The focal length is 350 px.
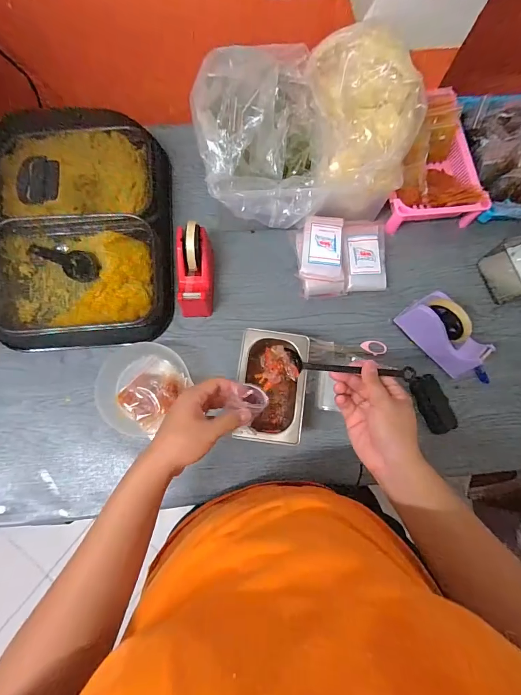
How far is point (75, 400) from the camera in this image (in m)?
0.628

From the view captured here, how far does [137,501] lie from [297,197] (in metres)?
0.524

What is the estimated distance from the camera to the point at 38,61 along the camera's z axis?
0.794m

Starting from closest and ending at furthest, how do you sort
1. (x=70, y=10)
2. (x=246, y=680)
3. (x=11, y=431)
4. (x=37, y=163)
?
(x=246, y=680), (x=37, y=163), (x=11, y=431), (x=70, y=10)

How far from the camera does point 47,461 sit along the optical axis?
0.607 m

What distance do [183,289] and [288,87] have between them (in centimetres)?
43.8

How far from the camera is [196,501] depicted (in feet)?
1.926

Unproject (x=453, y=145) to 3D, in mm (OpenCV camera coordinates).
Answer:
(415, -433, 744)

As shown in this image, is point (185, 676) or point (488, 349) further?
point (488, 349)

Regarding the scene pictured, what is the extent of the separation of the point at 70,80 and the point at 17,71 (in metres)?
0.114

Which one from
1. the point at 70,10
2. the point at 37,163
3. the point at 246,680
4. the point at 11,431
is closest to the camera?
the point at 246,680

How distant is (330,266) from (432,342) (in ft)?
0.782

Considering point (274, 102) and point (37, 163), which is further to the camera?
point (274, 102)

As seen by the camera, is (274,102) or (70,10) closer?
(274,102)

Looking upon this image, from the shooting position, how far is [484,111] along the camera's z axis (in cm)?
75.8

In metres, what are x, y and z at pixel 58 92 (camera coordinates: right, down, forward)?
(-0.499, -0.627, 0.854)

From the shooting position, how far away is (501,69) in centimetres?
79.2

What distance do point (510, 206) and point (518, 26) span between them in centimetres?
38.4

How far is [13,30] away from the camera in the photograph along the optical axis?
0.737 m

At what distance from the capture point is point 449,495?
376 millimetres

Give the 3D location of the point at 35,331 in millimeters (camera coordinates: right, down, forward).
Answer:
(-424, -31, 654)

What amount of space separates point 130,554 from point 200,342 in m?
0.368

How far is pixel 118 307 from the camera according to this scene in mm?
632
